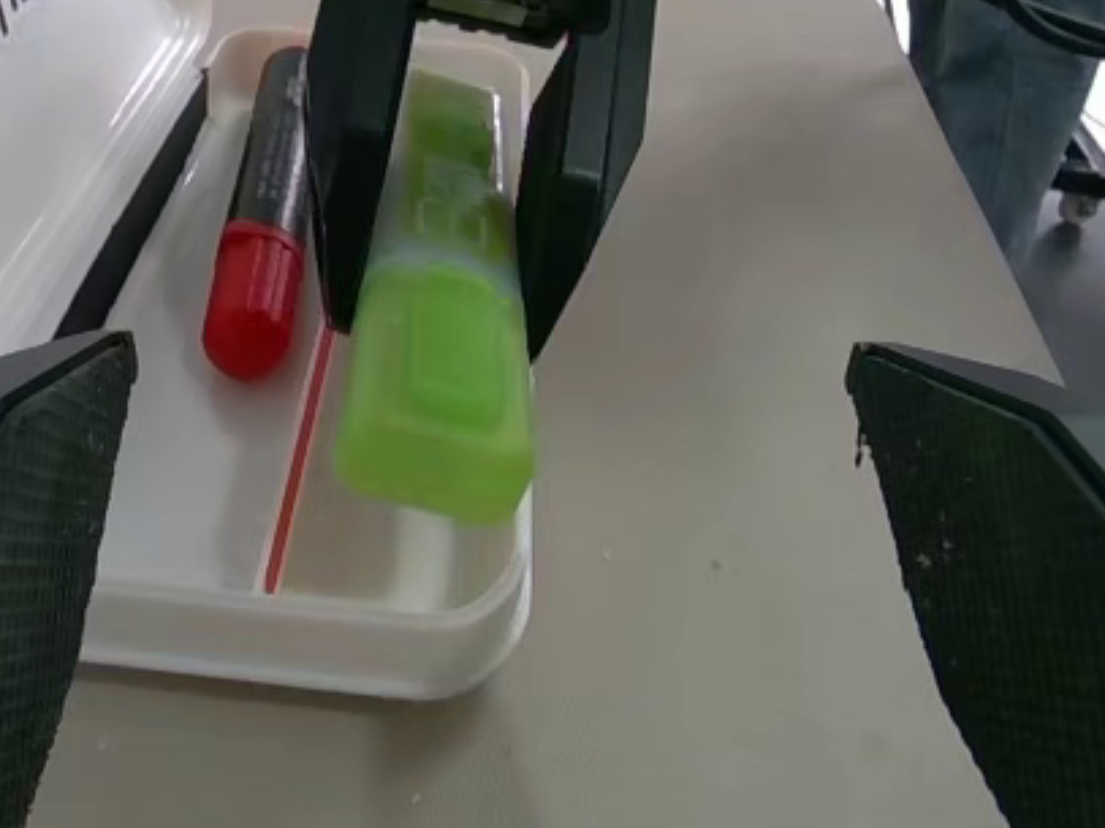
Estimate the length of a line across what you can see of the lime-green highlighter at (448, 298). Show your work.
Physical size: about 2.4 cm
Edge pixels: (361, 285), (522, 309)
Apparent size = sqrt((522 - 361)^2 + (309 - 285)^2) = 163 px
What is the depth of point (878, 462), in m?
0.098
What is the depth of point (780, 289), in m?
0.253
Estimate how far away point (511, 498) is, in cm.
14.1
